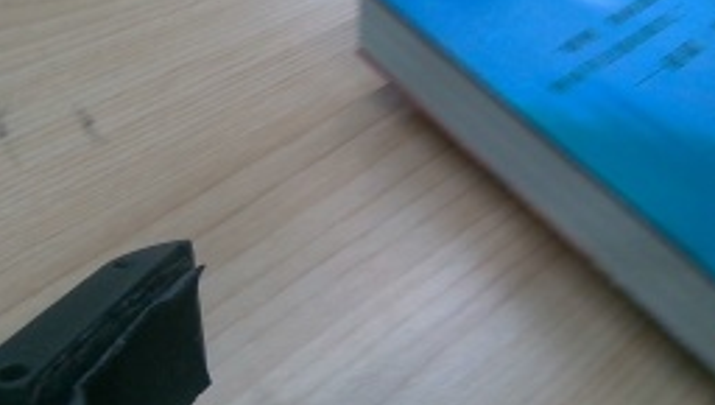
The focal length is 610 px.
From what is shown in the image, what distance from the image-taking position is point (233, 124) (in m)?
0.182

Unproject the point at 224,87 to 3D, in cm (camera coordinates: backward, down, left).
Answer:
(-18.9, -3.4, 4.0)

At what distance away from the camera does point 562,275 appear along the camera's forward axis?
0.152 metres

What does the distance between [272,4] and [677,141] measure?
5.43 inches

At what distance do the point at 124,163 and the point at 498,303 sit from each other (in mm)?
110

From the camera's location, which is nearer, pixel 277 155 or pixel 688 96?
pixel 688 96

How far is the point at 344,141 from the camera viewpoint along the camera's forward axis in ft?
0.581

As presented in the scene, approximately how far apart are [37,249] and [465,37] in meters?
0.121

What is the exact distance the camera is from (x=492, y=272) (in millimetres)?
154

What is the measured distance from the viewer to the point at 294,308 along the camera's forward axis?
0.150 meters

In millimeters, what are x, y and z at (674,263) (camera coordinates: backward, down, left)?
(-117, 12, -64)

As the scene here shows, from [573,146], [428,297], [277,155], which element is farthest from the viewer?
[277,155]

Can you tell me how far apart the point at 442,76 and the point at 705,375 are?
96 millimetres

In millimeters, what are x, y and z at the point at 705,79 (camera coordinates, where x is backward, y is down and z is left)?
(-137, -29, -82)

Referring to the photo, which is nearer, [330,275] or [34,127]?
[330,275]

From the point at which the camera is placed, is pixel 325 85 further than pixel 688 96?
Yes

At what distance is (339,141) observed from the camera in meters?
0.177

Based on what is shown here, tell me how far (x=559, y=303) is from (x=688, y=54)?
6.8 cm

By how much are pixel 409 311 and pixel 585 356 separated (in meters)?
0.044

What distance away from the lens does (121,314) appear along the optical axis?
0.076m

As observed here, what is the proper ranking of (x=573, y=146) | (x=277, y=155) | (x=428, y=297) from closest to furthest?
(x=573, y=146), (x=428, y=297), (x=277, y=155)

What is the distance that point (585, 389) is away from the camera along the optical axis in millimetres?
137

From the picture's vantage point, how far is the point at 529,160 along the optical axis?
5.40 inches
